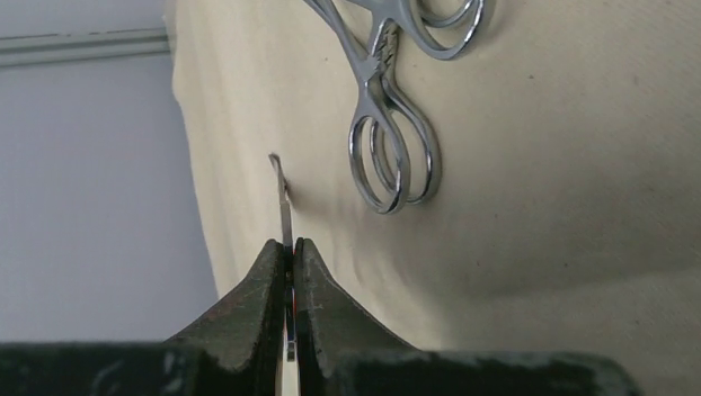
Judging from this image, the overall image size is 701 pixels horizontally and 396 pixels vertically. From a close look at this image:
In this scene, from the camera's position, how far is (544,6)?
0.08 meters

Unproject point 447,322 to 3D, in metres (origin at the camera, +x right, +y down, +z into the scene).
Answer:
(0.025, 0.032, 0.129)

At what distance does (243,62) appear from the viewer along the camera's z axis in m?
0.26

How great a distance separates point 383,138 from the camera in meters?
0.14

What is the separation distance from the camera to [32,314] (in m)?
0.57

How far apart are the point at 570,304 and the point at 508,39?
1.95 inches

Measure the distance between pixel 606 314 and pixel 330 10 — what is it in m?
0.11

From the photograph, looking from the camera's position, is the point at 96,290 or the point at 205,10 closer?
the point at 205,10

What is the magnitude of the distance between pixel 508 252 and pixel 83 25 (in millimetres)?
656

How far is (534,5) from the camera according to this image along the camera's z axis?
86 mm

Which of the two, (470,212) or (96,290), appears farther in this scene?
(96,290)

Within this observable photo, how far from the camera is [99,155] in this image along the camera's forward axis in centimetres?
62.4

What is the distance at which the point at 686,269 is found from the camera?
7.2cm

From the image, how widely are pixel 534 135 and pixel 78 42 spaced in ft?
2.25

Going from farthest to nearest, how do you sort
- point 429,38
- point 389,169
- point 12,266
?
point 12,266 → point 389,169 → point 429,38

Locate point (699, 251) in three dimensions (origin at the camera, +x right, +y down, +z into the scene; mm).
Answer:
(47, 7, 70)

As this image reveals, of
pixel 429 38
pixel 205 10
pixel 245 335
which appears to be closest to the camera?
pixel 245 335

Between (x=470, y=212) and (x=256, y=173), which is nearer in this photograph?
(x=470, y=212)

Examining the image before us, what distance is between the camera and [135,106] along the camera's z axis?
649 millimetres

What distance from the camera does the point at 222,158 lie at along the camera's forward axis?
364 millimetres

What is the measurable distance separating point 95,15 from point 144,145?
0.18 metres

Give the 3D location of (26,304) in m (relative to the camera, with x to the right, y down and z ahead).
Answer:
(-0.403, 0.133, 0.573)
